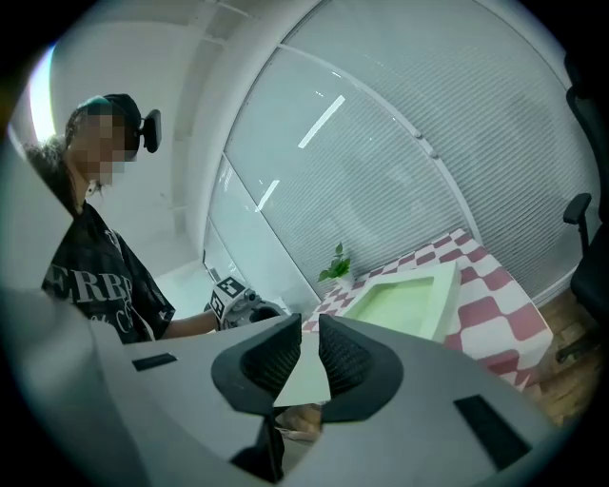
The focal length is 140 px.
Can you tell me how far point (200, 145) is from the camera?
152.8 cm

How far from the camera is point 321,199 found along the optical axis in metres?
0.853

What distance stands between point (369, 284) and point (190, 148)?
2990mm

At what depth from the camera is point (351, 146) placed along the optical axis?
641mm

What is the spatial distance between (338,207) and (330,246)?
262 mm

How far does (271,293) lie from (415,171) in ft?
5.565

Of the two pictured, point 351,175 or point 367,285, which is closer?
point 367,285

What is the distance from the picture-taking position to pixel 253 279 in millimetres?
1776

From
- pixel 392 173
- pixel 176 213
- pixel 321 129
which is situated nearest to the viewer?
pixel 392 173

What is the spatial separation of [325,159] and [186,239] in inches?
161.24

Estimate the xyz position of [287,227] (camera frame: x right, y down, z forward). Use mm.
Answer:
(-136, -121, 1097)

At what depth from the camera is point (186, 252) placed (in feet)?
10.184

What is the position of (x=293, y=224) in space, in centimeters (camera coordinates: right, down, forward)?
(-8.8, -14.3, 104.7)

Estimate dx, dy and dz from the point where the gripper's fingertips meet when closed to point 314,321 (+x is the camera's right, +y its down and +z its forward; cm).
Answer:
(5.1, 33.3, 54.7)

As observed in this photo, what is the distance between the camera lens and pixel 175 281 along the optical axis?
2.763 meters

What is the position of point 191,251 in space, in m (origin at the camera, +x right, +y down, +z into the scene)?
(-2.975, 0.213, 3.188)

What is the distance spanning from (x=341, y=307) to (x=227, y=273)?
229.3 centimetres

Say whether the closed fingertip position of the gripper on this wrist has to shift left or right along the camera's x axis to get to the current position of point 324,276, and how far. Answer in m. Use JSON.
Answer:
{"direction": "right", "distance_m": 0.115}

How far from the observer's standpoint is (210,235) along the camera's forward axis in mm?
2212

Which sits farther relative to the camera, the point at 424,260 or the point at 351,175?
the point at 351,175

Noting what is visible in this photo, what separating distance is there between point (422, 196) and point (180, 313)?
443.2 centimetres

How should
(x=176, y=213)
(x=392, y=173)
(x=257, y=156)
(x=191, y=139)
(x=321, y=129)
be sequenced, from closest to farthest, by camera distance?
(x=392, y=173), (x=321, y=129), (x=257, y=156), (x=191, y=139), (x=176, y=213)

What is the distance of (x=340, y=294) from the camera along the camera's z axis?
2.583 ft

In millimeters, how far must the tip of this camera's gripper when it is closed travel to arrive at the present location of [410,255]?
723

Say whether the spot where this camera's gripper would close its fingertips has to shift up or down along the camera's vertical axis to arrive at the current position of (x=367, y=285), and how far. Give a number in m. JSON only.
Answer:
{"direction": "down", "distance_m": 0.109}

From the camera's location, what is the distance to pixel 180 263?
2.923 meters
